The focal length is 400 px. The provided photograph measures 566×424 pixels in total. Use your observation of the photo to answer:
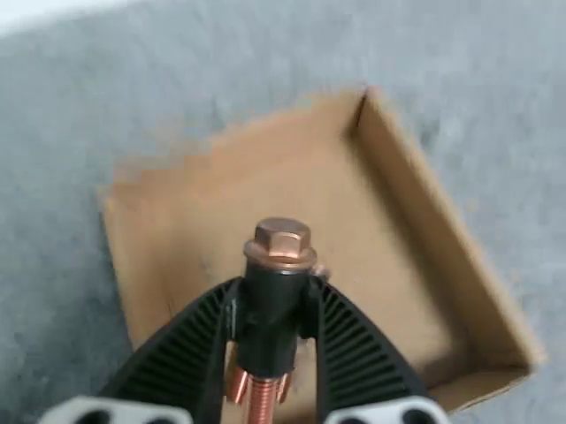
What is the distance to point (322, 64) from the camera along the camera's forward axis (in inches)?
11.29

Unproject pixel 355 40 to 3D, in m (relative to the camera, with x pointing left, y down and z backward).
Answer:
(-0.046, -0.126, -0.293)

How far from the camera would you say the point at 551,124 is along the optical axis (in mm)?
251

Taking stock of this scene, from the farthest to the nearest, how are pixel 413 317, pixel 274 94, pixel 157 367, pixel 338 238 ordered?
pixel 274 94
pixel 338 238
pixel 413 317
pixel 157 367

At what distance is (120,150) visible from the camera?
0.884 ft

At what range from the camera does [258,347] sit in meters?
0.120

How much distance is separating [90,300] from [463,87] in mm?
268

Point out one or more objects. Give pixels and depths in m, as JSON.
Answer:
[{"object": "cardboard box", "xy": [433, 230], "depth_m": 0.211}, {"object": "black sleeve", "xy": [267, 331], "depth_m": 0.119}]

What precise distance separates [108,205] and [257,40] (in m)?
0.174

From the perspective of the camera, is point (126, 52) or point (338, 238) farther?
point (126, 52)

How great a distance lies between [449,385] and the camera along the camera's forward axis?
19.1 centimetres

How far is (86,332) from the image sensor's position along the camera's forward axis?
8.70 inches

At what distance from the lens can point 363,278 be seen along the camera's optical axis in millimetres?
220

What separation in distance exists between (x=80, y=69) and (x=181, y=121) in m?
0.100

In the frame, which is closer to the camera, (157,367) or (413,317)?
(157,367)

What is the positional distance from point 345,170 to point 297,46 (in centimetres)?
11.2

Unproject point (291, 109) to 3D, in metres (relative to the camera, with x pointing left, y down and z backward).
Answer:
(0.001, -0.057, -0.220)

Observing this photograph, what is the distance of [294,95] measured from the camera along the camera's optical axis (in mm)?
277
